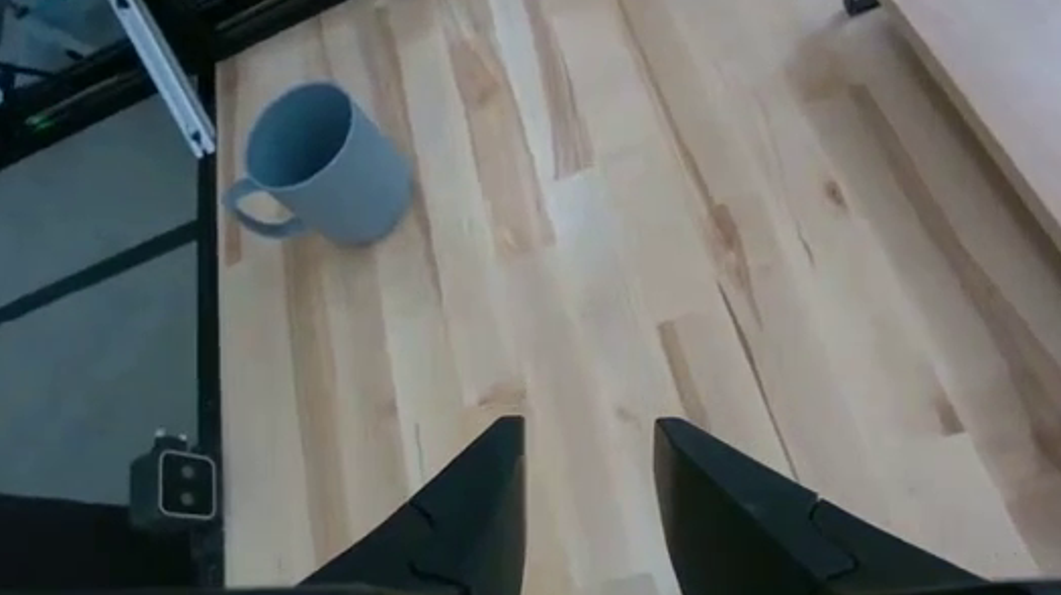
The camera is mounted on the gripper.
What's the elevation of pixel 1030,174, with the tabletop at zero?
approximately 4.6 cm
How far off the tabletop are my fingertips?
approximately 27.2 cm
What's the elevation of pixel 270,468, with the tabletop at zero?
approximately 0.0 cm
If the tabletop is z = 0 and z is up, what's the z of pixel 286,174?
approximately 5.7 cm
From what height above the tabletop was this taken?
approximately 37.9 cm
